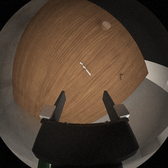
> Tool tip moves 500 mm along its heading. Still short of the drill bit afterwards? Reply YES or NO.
NO
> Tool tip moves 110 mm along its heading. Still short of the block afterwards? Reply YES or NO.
YES
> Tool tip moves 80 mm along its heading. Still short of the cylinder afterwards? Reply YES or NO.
YES
